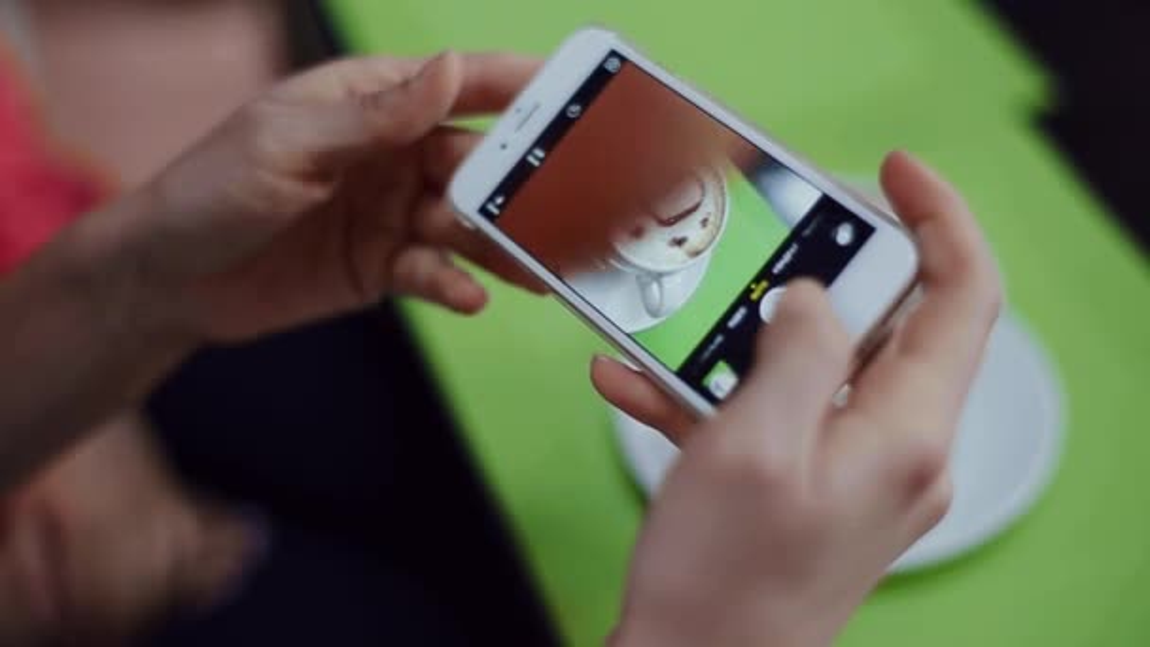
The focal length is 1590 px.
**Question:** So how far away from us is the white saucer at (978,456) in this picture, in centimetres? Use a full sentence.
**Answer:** From where the picture was taken, the white saucer at (978,456) is about 54.6 centimetres away.

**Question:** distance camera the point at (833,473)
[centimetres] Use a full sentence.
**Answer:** Seen from the camera, the point at (833,473) lies at a depth of 40.6 centimetres.

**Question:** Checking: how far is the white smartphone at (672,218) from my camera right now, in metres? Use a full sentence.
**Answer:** The white smartphone at (672,218) has a depth from the camera of 0.497 metres.

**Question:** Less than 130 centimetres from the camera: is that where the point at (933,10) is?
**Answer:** Yes.

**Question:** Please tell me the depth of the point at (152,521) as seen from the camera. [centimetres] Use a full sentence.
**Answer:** The camera sees the point at (152,521) at a depth of 67.8 centimetres.

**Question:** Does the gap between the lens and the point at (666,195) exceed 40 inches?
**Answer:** No.

